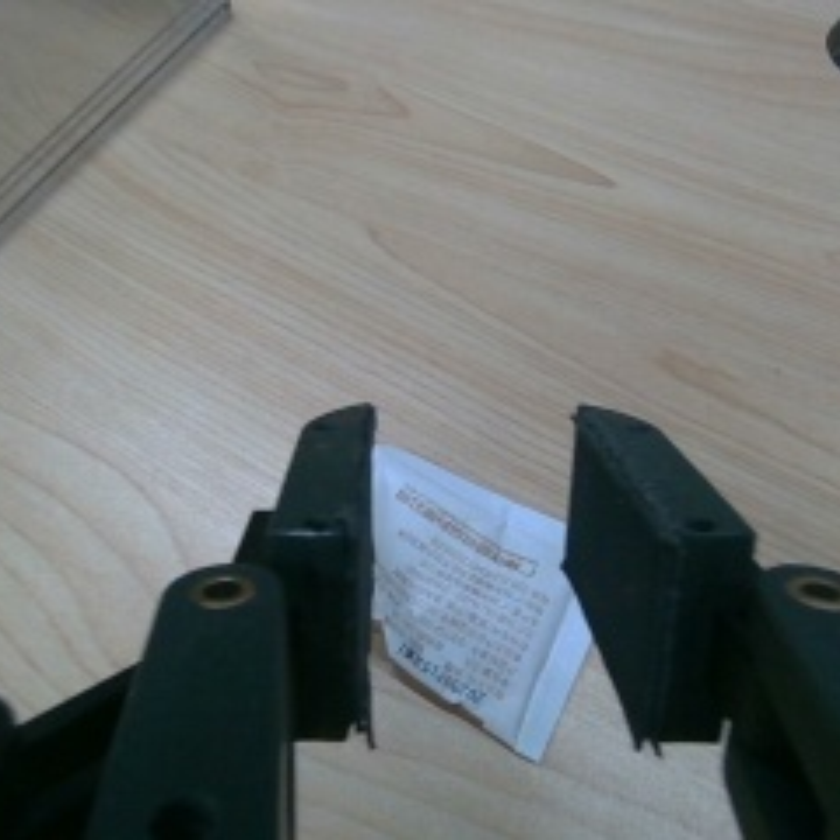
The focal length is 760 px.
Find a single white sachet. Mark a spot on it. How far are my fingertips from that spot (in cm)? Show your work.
Where the fingertips would meet: at (468, 463), depth ≈ 11.2 cm
Single white sachet: at (474, 617), depth ≈ 16.7 cm
Forward = object depth − fingertip depth = 16.7 − 11.2 = 5.5 cm
Right of the fingertips ≈ 0.6 cm
Down from the fingertips ≈ 3.7 cm
Straight-line distance = √(forward² + right² + down²) = √(5.5² + 0.6² + 3.7²) = 6.7 cm
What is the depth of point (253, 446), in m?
0.19
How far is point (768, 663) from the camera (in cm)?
6.6
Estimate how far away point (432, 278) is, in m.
0.21
